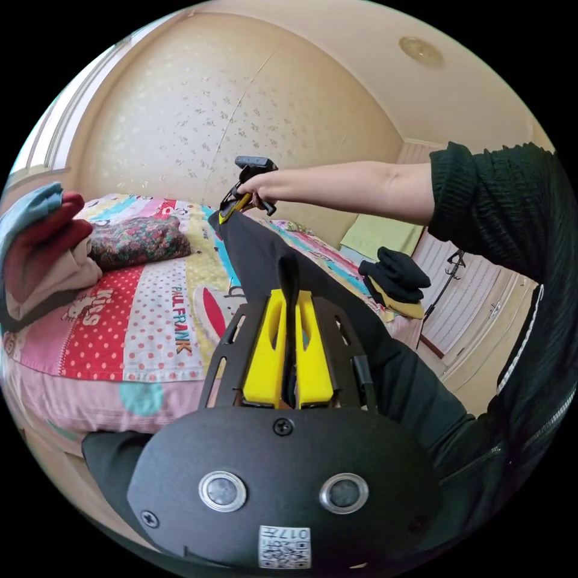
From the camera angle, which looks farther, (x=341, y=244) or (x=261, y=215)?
(x=341, y=244)

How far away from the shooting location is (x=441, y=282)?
6.323 ft

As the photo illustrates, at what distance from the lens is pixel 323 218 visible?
2.205 m

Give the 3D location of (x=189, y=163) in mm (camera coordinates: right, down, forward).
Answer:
(-933, -1212, 1113)

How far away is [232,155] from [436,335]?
11.621 ft

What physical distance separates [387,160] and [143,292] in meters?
3.566

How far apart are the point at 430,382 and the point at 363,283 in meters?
0.771

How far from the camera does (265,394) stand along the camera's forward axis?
6.2 centimetres

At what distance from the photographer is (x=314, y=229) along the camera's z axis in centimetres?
223.1

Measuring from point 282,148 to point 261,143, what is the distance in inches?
9.39

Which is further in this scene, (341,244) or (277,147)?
(341,244)

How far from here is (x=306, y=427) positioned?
1.80 inches

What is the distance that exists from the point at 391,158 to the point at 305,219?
216.0cm

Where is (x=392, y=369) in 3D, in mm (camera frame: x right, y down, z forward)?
(332, 243, 474)

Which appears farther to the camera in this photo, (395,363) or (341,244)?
(341,244)

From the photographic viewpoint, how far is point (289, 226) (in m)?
1.736

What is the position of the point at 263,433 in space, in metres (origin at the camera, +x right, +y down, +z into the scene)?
(-0.009, 0.044, 0.044)

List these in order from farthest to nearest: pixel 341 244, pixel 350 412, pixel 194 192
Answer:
pixel 341 244, pixel 194 192, pixel 350 412

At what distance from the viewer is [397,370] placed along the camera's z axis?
0.465 meters

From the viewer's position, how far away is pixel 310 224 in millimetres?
2159

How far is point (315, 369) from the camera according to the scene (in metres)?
0.072

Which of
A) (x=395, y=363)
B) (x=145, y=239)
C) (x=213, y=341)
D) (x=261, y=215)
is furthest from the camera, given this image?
(x=261, y=215)

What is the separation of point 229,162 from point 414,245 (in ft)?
8.147
